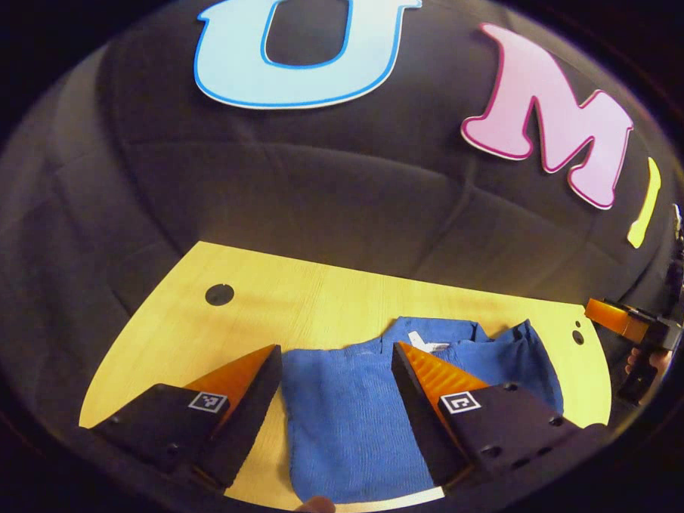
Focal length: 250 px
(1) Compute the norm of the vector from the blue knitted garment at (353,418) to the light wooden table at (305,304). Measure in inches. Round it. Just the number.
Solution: 9
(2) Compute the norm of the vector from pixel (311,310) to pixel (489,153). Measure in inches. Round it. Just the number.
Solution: 16
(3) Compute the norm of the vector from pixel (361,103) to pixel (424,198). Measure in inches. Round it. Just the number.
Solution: 7
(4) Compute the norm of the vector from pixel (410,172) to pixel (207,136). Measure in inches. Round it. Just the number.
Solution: 12
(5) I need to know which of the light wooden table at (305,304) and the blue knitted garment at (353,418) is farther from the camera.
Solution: light wooden table
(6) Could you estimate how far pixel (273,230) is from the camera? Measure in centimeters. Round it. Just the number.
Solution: 43
